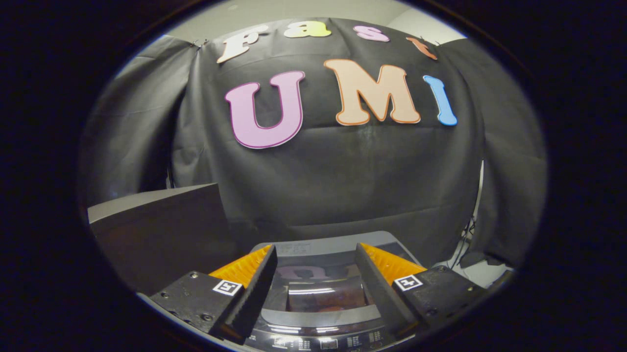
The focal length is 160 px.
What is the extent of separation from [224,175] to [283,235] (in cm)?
34.8

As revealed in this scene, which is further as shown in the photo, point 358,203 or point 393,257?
point 358,203

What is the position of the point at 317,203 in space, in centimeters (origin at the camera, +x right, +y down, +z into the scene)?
(0.2, 8.2, 54.3)

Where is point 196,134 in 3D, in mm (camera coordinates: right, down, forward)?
(-489, -227, 486)

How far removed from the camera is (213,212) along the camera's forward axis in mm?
262

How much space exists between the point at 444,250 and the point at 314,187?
2.568 feet

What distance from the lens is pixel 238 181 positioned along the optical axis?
0.548 meters

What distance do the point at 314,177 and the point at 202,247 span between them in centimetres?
40.4

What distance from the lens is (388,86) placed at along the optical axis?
42.1 centimetres

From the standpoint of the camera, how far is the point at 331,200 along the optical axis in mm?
538

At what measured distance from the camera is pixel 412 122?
462 mm

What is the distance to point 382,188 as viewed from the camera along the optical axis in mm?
520

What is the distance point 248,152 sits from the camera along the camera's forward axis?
0.521 metres

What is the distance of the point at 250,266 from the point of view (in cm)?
9.8

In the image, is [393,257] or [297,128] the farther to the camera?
[297,128]

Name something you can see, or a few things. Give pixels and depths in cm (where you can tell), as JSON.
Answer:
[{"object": "control panel", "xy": [323, 340]}, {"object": "washing machine", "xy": [321, 244], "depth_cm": 35.4}, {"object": "thin cable", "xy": [465, 234]}]

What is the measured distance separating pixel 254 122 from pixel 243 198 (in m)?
0.321

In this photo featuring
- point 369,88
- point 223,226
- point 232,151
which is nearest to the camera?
point 223,226
